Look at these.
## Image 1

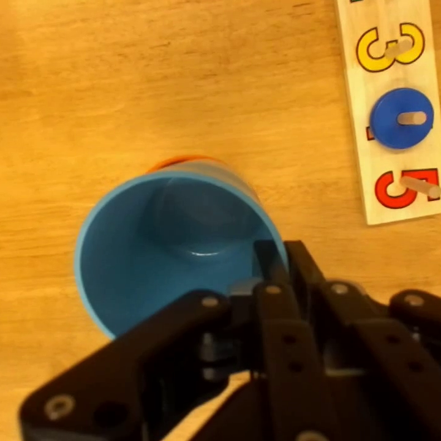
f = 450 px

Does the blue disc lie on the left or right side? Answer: right
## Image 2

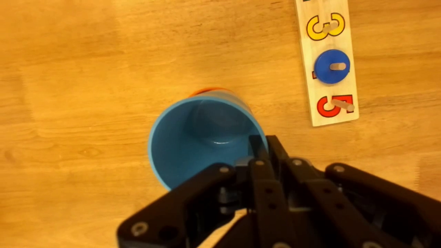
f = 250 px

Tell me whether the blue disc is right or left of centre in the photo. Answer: right
